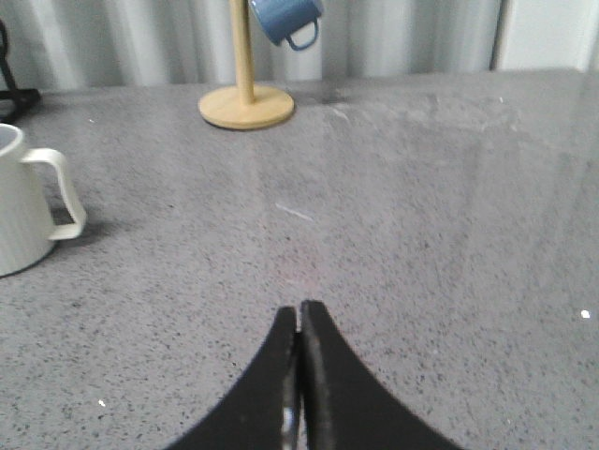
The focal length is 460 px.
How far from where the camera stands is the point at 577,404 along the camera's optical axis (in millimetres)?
255

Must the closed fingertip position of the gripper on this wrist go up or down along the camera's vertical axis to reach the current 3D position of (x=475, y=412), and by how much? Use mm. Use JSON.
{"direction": "down", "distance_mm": 76}

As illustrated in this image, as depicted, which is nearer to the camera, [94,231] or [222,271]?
[222,271]

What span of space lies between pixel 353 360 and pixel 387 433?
2.3cm

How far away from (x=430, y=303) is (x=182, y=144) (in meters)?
0.35

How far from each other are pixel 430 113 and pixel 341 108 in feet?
0.39

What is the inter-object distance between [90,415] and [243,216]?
206 millimetres

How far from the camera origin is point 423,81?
0.71 meters

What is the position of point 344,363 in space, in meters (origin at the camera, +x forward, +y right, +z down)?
(0.084, 0.009, 0.027)

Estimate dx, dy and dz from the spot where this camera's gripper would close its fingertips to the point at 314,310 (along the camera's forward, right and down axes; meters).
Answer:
(-0.008, 0.001, -0.009)

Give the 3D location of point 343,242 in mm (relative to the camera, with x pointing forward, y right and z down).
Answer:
(382, 39, 23)

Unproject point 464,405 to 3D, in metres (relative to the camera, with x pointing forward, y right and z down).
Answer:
(0.257, 0.093, 0.105)

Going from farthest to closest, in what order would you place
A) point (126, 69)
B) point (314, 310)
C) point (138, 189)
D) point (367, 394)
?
point (126, 69) > point (138, 189) > point (314, 310) > point (367, 394)

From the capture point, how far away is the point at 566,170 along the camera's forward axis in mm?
469

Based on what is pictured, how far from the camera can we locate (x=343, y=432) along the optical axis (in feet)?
0.21

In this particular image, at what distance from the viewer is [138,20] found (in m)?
0.69

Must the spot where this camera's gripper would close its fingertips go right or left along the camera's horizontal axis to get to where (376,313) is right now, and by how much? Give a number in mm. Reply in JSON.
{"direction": "right", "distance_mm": 52}

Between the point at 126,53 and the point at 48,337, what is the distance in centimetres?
54.7

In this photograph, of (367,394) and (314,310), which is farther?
(314,310)

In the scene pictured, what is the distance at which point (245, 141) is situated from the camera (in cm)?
55.6

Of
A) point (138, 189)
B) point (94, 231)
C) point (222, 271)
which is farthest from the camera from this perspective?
point (138, 189)

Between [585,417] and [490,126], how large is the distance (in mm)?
392

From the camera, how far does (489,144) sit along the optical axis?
52.4 cm

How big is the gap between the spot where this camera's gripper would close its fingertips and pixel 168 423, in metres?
0.18

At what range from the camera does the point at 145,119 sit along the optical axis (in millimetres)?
624

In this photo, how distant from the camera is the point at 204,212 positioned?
0.43 metres
